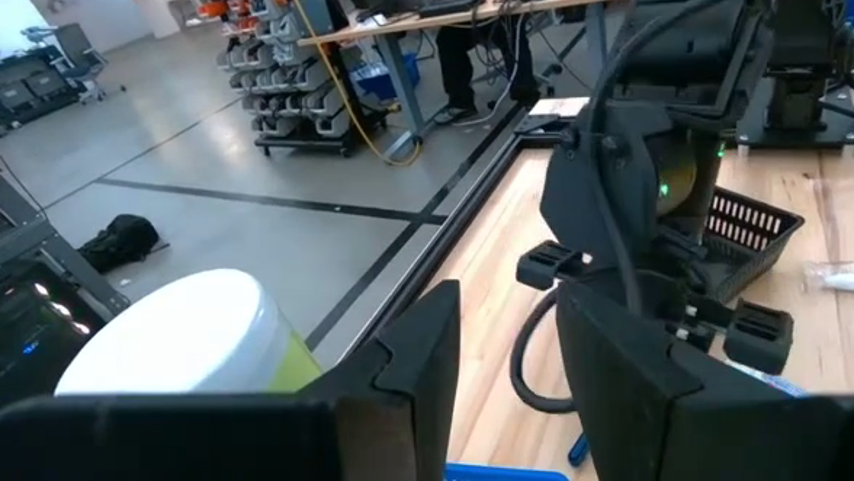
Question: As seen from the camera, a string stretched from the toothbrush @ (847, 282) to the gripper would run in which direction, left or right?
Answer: Left.

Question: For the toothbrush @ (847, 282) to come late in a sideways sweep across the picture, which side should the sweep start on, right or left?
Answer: Left.

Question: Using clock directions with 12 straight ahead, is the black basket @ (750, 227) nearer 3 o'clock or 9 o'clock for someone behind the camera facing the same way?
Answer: 3 o'clock.

